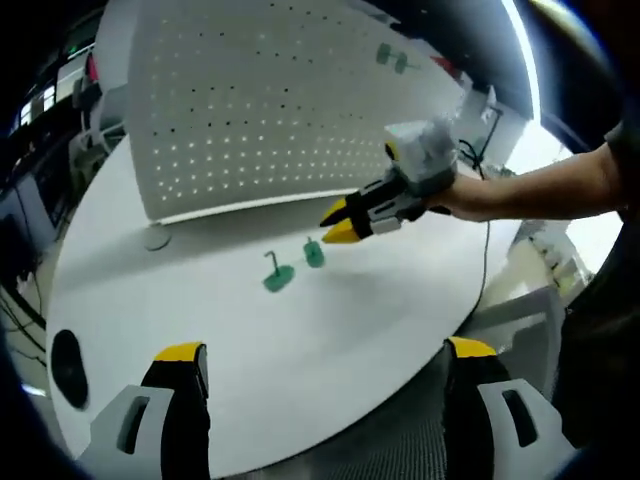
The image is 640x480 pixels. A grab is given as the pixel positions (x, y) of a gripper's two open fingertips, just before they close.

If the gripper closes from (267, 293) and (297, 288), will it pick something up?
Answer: No

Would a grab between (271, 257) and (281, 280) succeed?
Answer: Yes

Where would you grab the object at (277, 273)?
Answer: [[270, 252], [282, 286]]

